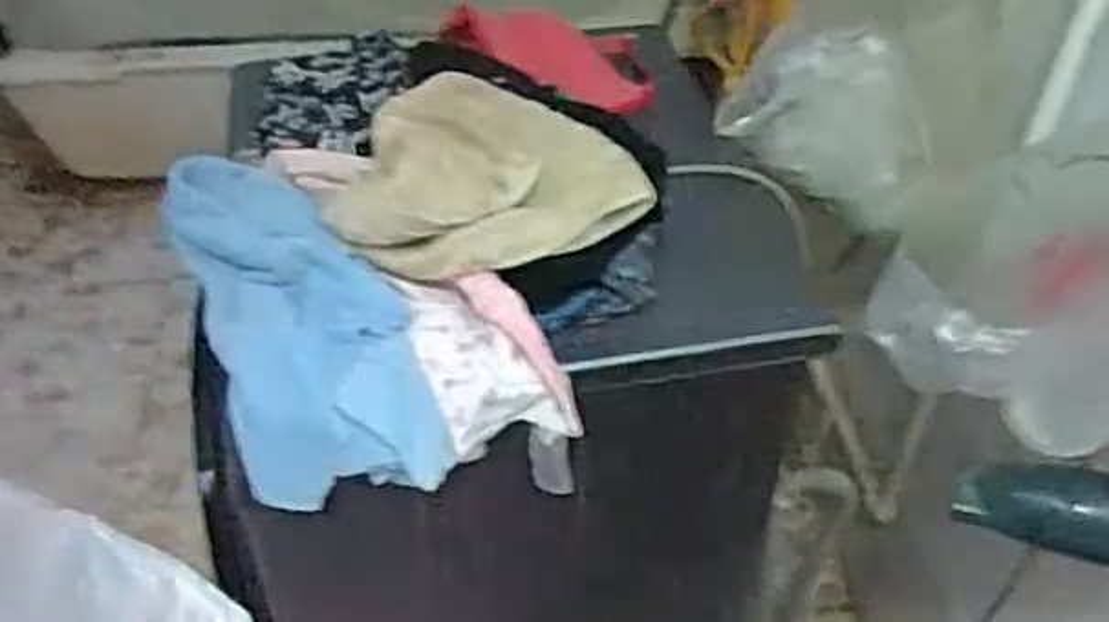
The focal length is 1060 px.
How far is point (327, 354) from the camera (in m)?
0.884
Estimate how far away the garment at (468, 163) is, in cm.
100.1
